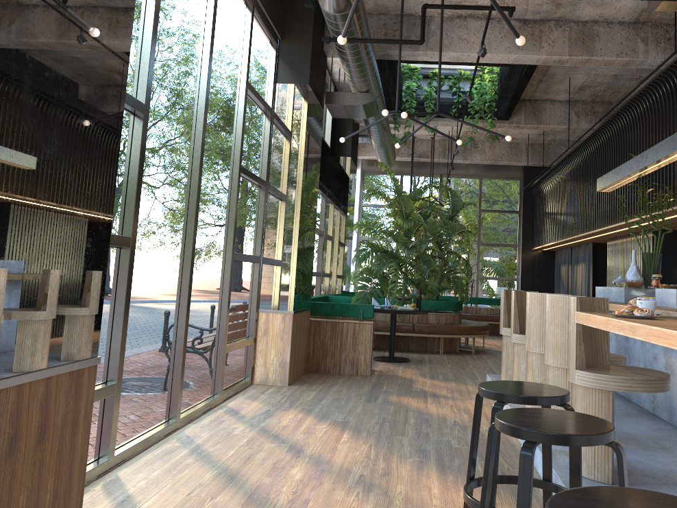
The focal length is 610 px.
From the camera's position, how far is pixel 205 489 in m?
3.45

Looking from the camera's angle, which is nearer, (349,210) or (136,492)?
(136,492)

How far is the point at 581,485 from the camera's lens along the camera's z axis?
2307 millimetres

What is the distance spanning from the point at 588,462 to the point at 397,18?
5.80m

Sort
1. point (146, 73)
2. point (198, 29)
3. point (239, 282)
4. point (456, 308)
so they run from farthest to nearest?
1. point (456, 308)
2. point (239, 282)
3. point (198, 29)
4. point (146, 73)

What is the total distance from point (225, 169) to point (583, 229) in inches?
257

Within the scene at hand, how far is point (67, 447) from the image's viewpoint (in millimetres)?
2567

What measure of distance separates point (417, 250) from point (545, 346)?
620cm

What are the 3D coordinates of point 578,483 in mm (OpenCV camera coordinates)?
(915, 873, 2305)

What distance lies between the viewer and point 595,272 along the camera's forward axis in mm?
10903

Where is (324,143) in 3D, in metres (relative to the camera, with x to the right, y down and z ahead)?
(-0.23, -1.76, 9.65)

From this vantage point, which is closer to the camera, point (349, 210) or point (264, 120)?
point (264, 120)

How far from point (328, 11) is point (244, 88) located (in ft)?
3.53

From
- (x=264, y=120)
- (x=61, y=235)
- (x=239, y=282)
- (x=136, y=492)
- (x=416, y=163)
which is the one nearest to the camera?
(x=61, y=235)

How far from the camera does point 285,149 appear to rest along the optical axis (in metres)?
6.73

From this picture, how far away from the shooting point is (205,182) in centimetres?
507

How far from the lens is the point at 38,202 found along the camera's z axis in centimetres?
225

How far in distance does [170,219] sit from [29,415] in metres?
2.28

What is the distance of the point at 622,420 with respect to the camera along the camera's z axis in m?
4.73

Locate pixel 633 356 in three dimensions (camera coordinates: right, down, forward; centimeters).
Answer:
(276, 97, 553)

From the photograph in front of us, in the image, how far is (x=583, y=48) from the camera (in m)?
7.03

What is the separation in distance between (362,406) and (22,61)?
4.34 metres

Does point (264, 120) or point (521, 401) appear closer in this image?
point (521, 401)
